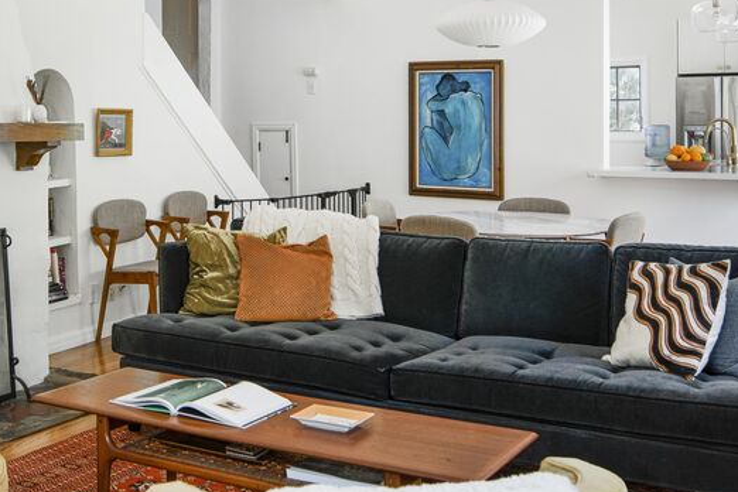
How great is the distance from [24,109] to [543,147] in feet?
15.3

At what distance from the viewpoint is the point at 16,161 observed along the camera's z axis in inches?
211

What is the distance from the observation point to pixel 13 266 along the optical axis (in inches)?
212

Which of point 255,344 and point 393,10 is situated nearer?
point 255,344

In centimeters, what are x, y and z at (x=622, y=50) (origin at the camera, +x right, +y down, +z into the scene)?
(293, -231, 1278)

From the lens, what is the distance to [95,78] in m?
6.51

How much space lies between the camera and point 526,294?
4694 millimetres

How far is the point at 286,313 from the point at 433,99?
4540 millimetres

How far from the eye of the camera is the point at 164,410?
10.8 feet

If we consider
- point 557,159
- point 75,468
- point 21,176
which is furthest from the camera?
point 557,159

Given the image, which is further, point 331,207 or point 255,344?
point 331,207

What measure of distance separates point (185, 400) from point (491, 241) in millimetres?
1993

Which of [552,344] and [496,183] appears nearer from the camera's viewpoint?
[552,344]

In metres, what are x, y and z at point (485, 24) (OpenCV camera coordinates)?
(0.70, -1.34, 6.48)

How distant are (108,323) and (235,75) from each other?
3590 millimetres

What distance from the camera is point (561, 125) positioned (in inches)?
340

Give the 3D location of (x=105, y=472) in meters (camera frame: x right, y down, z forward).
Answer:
(-0.88, 0.76, 3.48)

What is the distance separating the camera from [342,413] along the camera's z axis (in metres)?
3.34

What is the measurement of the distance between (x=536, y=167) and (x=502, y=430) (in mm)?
5619

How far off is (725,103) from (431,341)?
875cm

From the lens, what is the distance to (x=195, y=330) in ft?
15.2

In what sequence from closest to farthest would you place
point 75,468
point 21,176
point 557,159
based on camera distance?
point 75,468 → point 21,176 → point 557,159

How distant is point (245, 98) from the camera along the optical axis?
31.9 feet
